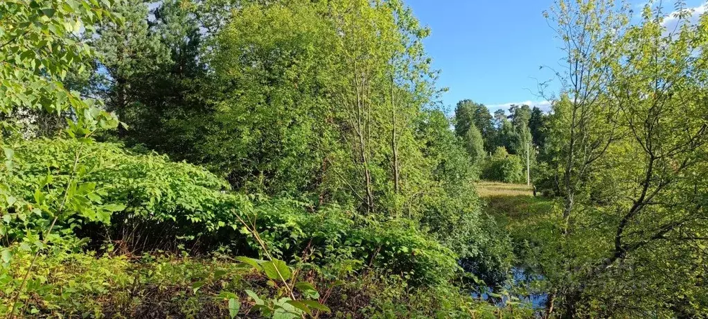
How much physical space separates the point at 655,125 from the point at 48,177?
6.96 m

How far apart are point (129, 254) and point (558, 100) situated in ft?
26.8

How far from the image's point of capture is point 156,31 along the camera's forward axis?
1633cm

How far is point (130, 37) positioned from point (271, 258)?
57.9 ft

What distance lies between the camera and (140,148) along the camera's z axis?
9.88 m

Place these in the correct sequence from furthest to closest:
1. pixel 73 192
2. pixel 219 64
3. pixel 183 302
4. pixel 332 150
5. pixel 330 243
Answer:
pixel 219 64 > pixel 332 150 > pixel 330 243 > pixel 183 302 > pixel 73 192

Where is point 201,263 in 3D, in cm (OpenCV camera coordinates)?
(-166, 112, 421)

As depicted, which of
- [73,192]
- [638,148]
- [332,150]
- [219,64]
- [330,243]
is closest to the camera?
[73,192]

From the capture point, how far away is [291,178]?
428 inches

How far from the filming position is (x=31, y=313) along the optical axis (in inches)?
95.1

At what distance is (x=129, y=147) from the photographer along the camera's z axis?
13195 mm

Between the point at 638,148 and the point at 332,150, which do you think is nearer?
the point at 638,148

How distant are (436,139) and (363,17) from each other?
21.1ft

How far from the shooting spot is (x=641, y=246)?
17.4ft

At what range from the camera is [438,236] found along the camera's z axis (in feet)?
35.0

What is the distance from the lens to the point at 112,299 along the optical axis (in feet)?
9.37

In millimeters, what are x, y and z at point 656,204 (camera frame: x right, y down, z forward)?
(4203, 621, 5398)

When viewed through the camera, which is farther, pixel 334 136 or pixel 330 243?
pixel 334 136

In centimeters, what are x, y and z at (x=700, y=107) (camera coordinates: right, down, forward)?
(452, -68, 506)

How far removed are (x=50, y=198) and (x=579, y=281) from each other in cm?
617

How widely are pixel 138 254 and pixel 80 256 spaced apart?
129 cm

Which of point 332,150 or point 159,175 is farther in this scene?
point 332,150

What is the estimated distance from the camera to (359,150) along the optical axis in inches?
379
